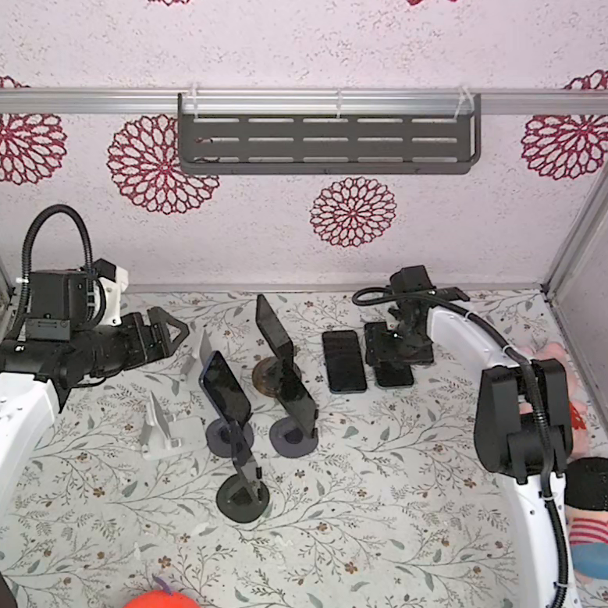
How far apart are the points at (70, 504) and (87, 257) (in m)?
0.428
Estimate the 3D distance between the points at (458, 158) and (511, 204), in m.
0.243
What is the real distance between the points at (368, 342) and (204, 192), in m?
0.420
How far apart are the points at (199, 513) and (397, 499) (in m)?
0.320
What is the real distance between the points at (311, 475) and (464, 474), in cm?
25.5
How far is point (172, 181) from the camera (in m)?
1.091
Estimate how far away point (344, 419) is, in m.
1.037
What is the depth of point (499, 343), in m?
0.716
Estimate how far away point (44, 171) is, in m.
1.064
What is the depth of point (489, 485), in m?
0.958
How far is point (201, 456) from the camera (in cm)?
98.7
